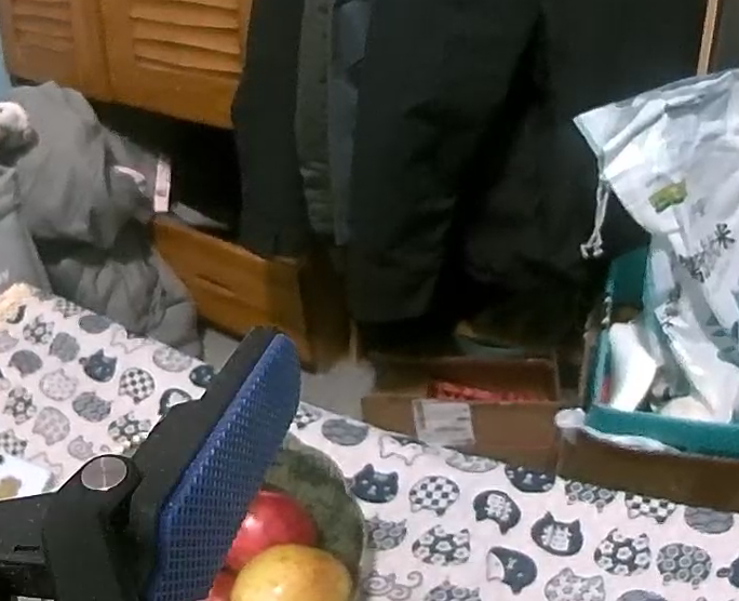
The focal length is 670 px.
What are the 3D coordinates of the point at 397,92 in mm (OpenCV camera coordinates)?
(23, -197, 617)

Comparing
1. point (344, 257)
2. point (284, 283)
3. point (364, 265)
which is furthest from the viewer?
point (284, 283)

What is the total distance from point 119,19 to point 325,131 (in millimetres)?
477

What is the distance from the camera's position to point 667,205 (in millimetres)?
563

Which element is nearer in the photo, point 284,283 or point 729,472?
point 729,472

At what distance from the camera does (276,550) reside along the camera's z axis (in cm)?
39.7

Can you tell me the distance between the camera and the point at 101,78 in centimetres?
101.9

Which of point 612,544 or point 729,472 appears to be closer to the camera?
point 612,544

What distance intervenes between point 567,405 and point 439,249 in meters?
0.292

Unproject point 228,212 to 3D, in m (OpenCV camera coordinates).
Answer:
(-0.251, -0.145, 1.154)

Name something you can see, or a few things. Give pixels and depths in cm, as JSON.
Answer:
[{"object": "bowl", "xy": [336, 503], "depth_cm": 51.9}, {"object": "apple", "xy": [274, 524], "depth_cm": 43.8}, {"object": "pear", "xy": [293, 581], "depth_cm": 37.8}]

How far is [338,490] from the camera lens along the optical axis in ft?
1.735

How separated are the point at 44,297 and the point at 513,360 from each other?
636mm

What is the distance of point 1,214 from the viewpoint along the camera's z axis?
0.704 metres

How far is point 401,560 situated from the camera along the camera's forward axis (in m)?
0.464

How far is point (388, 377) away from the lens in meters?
1.002

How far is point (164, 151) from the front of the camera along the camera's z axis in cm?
117.7

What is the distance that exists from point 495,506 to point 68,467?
380mm
